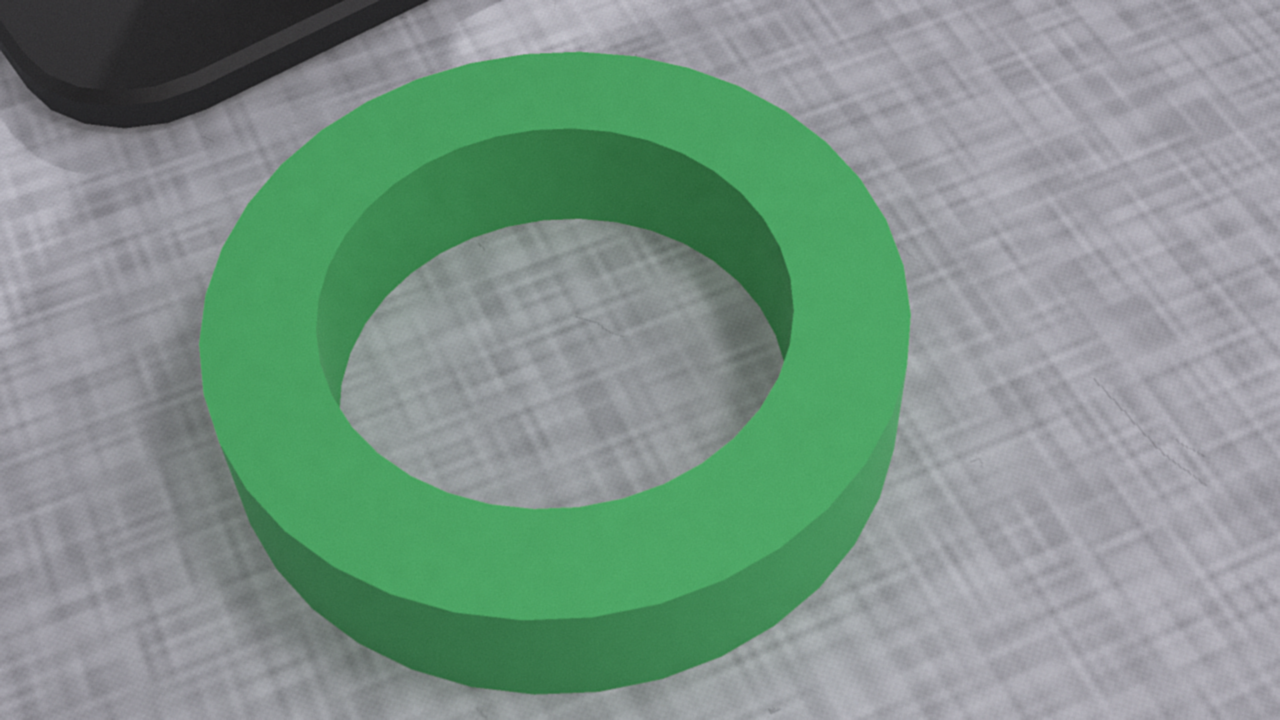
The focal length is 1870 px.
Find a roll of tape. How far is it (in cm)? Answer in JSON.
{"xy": [567, 566], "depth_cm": 27.0}
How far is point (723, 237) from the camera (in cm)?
32.5
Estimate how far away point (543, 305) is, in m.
0.328
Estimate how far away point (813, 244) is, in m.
0.303
